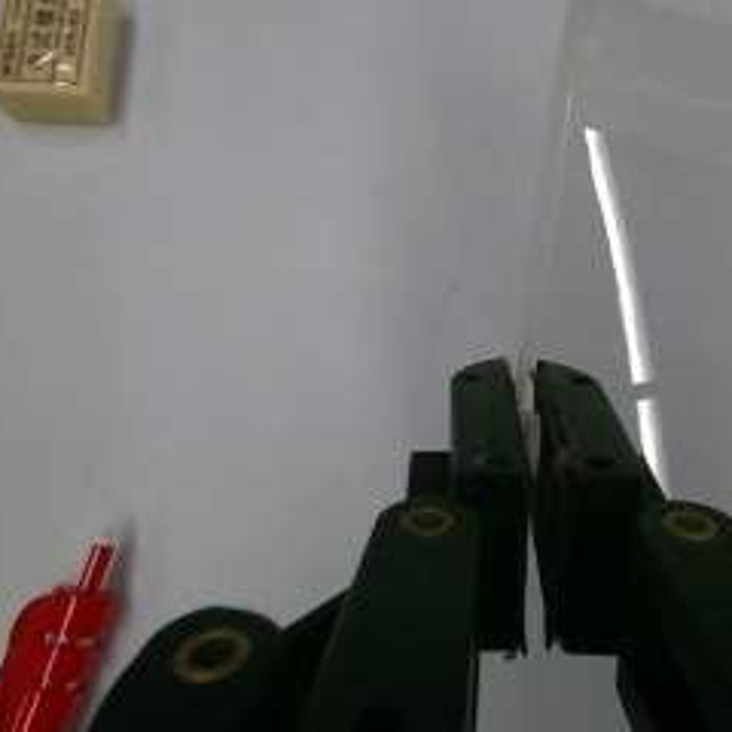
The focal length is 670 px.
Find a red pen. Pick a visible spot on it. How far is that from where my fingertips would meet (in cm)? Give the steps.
Where the fingertips would meet: pixel (506, 404), depth ≈ 11.2 cm
Red pen: pixel (65, 617), depth ≈ 12.5 cm
Forward = object depth − fingertip depth = 12.5 − 11.2 = 1.3 cm
Right of the fingertips ≈ -8.2 cm
Down from the fingertips ≈ 4.1 cm
Straight-line distance = √(forward² + right² + down²) = √(1.3² + (-8.2)² + 4.1²) = 9.3 cm
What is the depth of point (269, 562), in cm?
14.0
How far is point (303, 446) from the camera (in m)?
0.15
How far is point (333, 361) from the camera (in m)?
0.15
